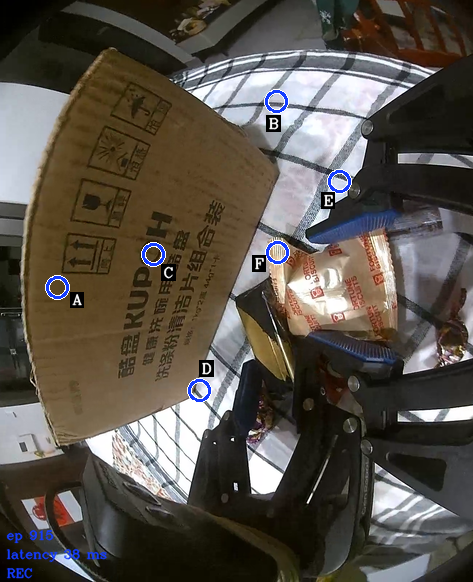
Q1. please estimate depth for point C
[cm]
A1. Its depth is about 10.3 cm.

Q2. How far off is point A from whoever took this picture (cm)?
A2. Looks like 6.6 cm.

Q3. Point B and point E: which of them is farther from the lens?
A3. I think point B.

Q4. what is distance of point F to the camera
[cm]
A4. About 12.9 cm from the camera.

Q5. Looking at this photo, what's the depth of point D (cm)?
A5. Around 20.7 cm.

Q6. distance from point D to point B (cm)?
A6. Around 29.5 cm, point to point.

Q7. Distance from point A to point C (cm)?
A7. They're about 5.1 cm apart.

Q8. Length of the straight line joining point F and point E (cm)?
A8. approx 7.2 cm

